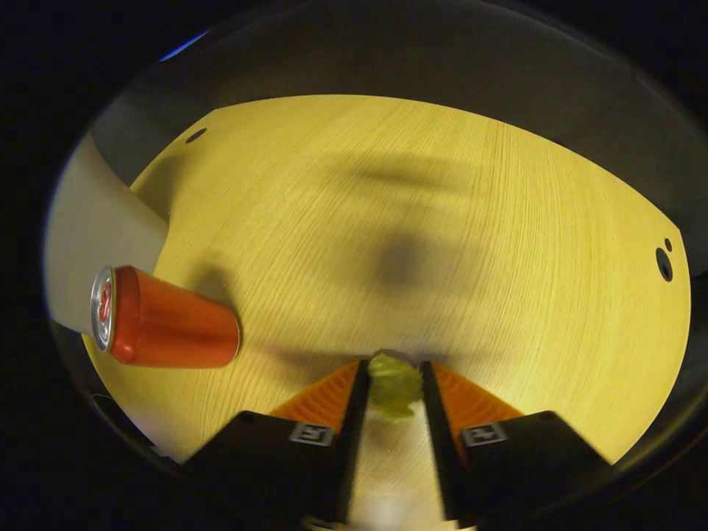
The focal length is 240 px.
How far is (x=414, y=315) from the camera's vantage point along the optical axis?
0.156m

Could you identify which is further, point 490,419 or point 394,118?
point 394,118

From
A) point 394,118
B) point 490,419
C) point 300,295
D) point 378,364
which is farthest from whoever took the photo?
point 394,118

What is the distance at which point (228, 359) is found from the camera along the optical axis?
157 millimetres

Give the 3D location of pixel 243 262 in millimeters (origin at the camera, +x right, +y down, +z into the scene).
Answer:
(-99, -4, 195)

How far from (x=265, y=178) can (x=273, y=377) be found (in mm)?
218

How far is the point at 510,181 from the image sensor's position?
0.597ft

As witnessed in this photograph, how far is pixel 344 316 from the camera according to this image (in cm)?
16.4

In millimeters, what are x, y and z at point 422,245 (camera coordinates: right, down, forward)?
(51, -18, 173)

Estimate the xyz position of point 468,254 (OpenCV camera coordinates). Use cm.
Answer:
(8.7, -1.0, 16.5)

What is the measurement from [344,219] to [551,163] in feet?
0.856

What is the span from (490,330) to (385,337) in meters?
0.076

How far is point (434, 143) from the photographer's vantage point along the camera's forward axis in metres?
0.212

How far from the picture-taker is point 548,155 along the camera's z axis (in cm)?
18.9

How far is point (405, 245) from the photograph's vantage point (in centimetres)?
17.6

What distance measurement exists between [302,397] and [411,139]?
273 millimetres

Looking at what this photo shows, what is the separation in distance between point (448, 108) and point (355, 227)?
9.89 inches

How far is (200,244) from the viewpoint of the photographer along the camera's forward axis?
0.707 ft

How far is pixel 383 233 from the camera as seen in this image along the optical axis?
182 millimetres

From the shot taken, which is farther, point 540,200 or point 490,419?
point 540,200

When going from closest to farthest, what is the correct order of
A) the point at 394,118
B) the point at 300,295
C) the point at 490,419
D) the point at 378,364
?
the point at 490,419 → the point at 378,364 → the point at 300,295 → the point at 394,118

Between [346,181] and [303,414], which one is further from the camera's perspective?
[346,181]

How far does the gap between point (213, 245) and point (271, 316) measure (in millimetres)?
110
